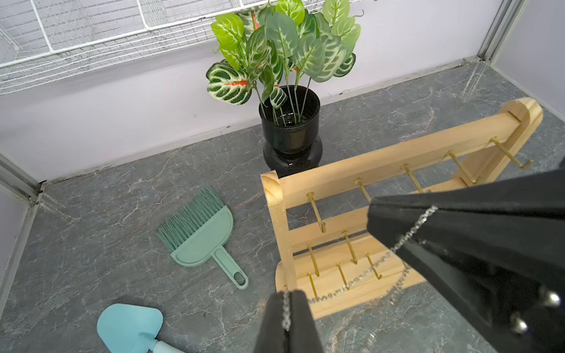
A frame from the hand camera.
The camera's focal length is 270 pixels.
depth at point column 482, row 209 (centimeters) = 10.0
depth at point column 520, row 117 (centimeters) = 21.5
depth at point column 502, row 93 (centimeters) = 61.9
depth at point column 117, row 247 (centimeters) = 49.6
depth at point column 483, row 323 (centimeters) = 9.7
